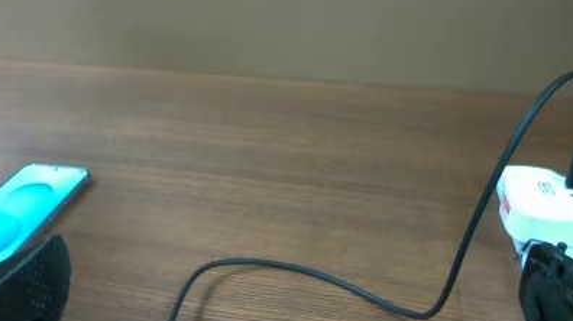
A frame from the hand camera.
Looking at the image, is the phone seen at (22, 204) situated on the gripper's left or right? Left.
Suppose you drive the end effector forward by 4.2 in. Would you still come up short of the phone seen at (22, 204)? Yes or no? Yes.
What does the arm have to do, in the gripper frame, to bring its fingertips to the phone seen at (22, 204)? 9.0 in left, 6.8 in down and 9.4 in forward.
